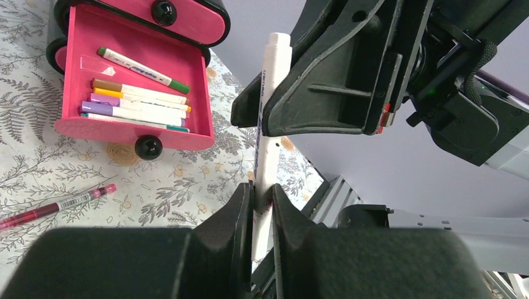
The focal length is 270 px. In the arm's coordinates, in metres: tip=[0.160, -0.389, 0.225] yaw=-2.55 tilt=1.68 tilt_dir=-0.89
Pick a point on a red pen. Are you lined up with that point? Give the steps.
Red pen: pixel (58, 206)
Going straight down, the gripper lands at: (261, 185)
Error right in the picture: about -0.098 m
Error up in the picture: about 0.061 m (measured parallel to the ground, though from here the point appears below the landing spot)
Picture right, in the arm's axes = (cos(yaw), sin(yaw)) = (cos(-2.55), sin(-2.55)) = (-0.830, -0.558)
Picture up, in the arm's axes = (-sin(yaw), cos(yaw)) = (0.558, -0.830)
Move = error right * picture right + error up * picture up = -0.098 * (-0.830, -0.558) + 0.061 * (0.558, -0.830) = (0.115, 0.004) m
Goal = tip + move = (0.160, -0.389) + (0.115, 0.004) = (0.275, -0.385) m
Distance to move = sqrt(0.115^2 + 0.004^2) = 0.115 m
Lined up (within 0.02 m)? 0.115 >= 0.02, so no
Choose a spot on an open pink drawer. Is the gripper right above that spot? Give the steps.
Open pink drawer: pixel (113, 133)
Going straight down, the gripper lands at: (261, 185)
Error right in the picture: about -0.090 m
Error up in the picture: about 0.134 m
Picture right, in the arm's axes = (cos(yaw), sin(yaw)) = (cos(-2.55), sin(-2.55)) = (-0.830, -0.558)
Picture up, in the arm's axes = (-sin(yaw), cos(yaw)) = (0.558, -0.830)
Move = error right * picture right + error up * picture up = -0.090 * (-0.830, -0.558) + 0.134 * (0.558, -0.830) = (0.149, -0.061) m
Goal = tip + move = (0.160, -0.389) + (0.149, -0.061) = (0.309, -0.450) m
Distance to move = sqrt(0.149^2 + (-0.061)^2) = 0.161 m
Lined up (within 0.02 m)? 0.161 >= 0.02, so no
